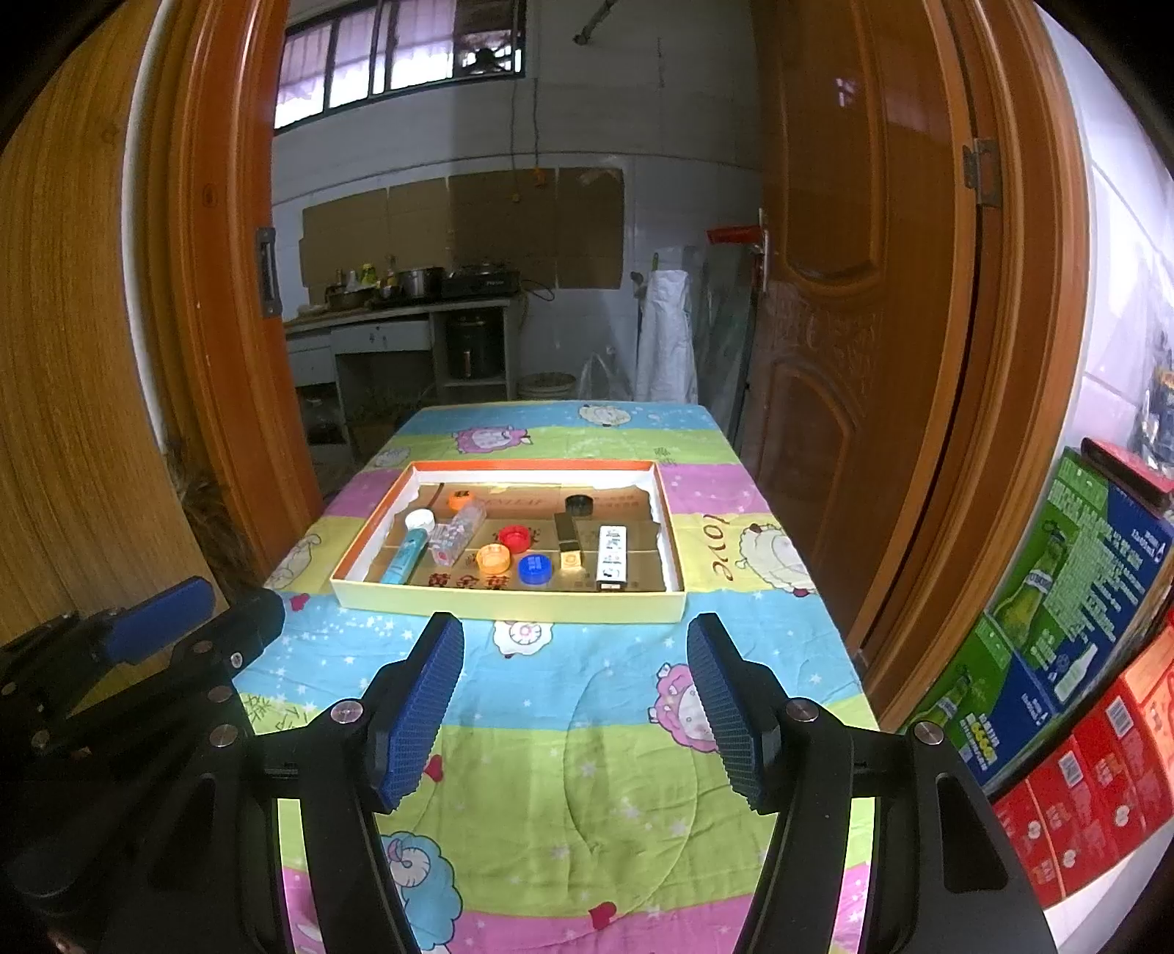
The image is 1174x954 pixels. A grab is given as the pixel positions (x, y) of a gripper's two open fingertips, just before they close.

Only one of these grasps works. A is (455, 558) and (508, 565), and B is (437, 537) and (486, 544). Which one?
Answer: B

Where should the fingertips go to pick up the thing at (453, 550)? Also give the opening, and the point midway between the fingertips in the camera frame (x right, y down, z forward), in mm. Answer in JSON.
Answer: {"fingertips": [[437, 532], [492, 541]], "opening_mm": 61, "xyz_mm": [-116, 34, 448]}

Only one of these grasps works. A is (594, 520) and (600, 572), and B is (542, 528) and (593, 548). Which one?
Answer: B

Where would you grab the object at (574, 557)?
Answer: [[547, 548], [586, 545]]

